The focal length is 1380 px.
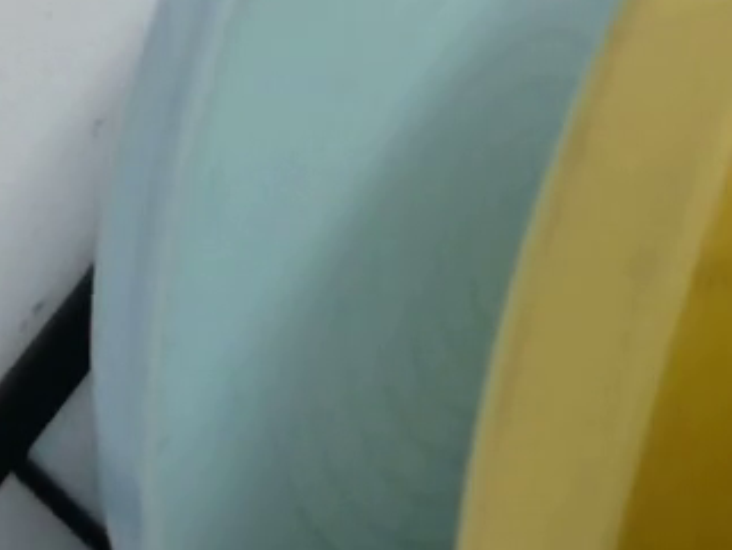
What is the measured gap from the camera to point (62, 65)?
218 mm

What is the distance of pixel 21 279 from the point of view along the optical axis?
0.732 ft

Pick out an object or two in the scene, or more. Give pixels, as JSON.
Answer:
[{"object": "yellow plate", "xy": [705, 302]}]

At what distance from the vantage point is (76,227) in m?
0.229

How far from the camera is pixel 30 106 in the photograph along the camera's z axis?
0.216 metres

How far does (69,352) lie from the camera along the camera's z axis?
23.0 cm

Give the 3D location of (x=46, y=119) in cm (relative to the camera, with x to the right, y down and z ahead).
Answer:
(-5.0, -2.4, 21.9)

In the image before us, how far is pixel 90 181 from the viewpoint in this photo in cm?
22.9

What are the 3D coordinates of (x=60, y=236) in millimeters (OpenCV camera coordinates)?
(-50, -6, 227)

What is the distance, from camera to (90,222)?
232 millimetres

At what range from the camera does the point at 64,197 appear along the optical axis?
226 millimetres
